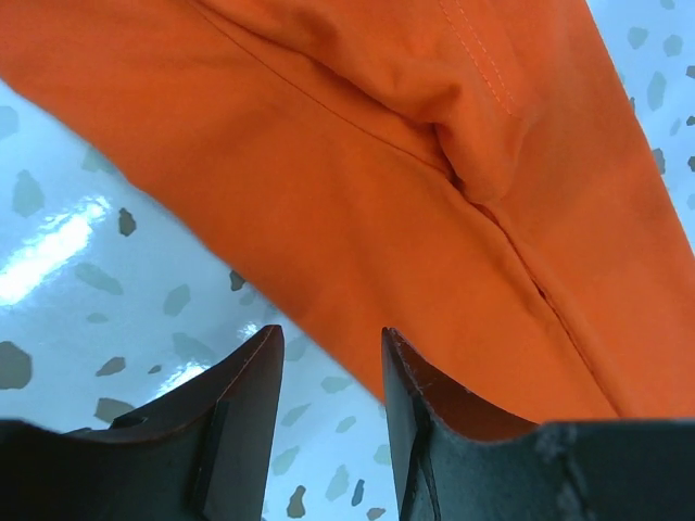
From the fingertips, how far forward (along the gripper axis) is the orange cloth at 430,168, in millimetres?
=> 85 millimetres
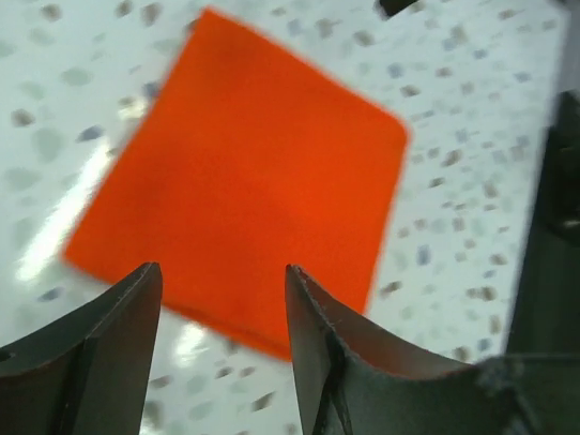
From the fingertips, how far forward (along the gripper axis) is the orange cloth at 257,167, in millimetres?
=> 157 millimetres
